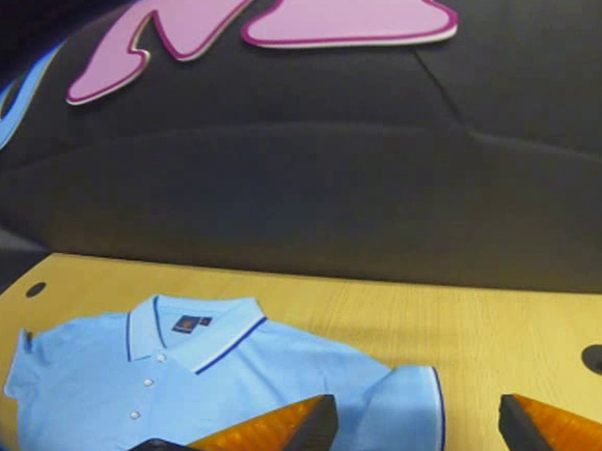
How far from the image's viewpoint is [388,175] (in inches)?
10.88

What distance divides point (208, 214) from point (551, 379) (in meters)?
0.424

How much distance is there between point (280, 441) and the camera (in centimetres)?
9.0

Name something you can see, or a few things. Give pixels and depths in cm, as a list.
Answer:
- light blue polo shirt (167, 386): 24.5 cm

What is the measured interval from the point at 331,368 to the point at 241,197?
8.69 inches

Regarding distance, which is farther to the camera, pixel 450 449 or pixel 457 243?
pixel 457 243

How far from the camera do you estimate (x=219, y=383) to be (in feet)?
0.810

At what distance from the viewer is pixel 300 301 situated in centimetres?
34.8

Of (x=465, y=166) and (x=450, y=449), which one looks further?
(x=465, y=166)

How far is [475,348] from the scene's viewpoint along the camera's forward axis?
23.7 centimetres

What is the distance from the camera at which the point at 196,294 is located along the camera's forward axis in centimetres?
38.9

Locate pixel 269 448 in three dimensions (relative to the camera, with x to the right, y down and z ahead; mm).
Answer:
(-20, 84, 84)

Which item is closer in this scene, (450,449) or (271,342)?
(450,449)

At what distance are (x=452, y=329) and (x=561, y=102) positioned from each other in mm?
271

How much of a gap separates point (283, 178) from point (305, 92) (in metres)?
0.103

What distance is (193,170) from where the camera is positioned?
0.336 metres

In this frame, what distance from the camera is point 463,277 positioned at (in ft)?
1.072

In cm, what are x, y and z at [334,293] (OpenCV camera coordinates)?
(3.8, 8.9, 35.3)
